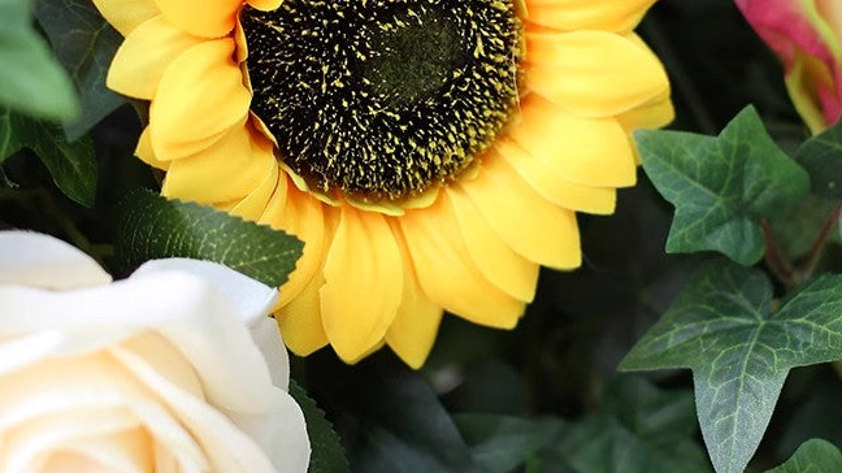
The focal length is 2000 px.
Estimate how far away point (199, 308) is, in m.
0.294
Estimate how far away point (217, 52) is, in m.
0.335
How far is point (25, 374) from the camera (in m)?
0.298
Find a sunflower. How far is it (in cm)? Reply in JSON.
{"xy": [398, 48], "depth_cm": 37.3}
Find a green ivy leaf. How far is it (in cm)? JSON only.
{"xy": [745, 351], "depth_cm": 34.7}
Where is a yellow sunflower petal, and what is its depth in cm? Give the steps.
Location: (360, 282)
Edge pixels: (355, 361), (365, 211)
Span in pixels = √((365 - 355)² + (361 - 211)²) = 150 px
True span ≈ 2.6 cm
Depth = focal length · true span / span in pixels = 2000 · 2.6 / 150 = 34.7 cm
